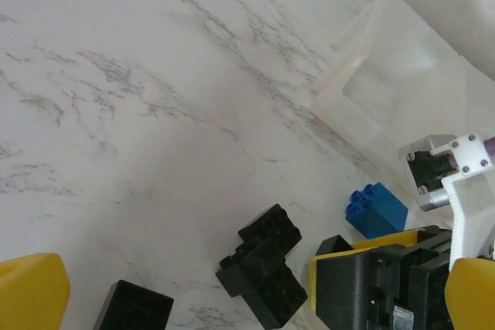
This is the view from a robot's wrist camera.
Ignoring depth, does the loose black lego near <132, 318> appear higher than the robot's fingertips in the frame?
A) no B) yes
A) no
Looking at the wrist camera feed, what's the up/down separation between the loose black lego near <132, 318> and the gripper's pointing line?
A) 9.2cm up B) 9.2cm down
B) 9.2cm down
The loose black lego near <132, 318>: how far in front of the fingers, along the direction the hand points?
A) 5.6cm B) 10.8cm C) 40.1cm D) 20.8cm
A) 5.6cm
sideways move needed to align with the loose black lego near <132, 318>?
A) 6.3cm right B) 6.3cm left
B) 6.3cm left
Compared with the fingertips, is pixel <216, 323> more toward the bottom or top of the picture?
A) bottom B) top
A) bottom
